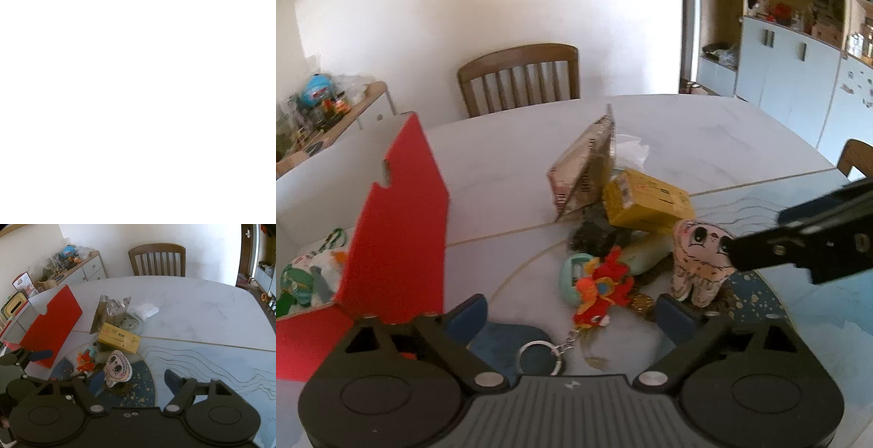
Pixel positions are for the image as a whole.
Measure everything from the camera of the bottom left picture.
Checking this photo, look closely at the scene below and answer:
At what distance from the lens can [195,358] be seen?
213 millimetres

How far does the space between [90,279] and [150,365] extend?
0.999 meters

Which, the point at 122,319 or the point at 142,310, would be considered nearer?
the point at 122,319

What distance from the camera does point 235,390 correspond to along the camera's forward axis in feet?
0.513

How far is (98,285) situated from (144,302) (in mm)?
270

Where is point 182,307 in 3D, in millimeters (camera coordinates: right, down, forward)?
(117, -85, 300)

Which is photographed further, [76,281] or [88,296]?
[76,281]

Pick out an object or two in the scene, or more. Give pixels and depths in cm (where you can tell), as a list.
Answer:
- clear plastic bag (146, 310)
- yellow box (119, 339): 21.5 cm
- tooth plush (117, 367): 17.8 cm
- round packet (130, 324): 27.7 cm
- wooden chair (157, 260): 88.9 cm
- sideboard (76, 267): 79.6 cm

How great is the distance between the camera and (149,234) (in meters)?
0.758

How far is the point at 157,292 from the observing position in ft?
1.187

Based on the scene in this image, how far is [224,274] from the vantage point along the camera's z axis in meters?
0.819

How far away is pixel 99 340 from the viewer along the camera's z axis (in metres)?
0.218

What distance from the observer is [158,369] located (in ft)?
0.710

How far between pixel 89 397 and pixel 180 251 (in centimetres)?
102.7

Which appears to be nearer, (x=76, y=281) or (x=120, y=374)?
(x=120, y=374)

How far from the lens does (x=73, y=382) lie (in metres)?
0.081

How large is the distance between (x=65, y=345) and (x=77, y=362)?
7.8cm

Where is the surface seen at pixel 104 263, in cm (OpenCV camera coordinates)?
(-30.2, -76.5, 105.9)
